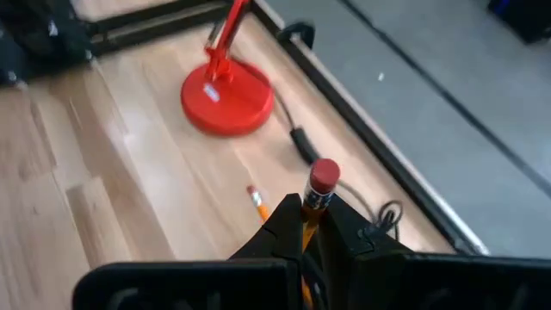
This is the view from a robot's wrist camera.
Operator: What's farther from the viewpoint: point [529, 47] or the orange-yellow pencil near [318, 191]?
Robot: point [529, 47]
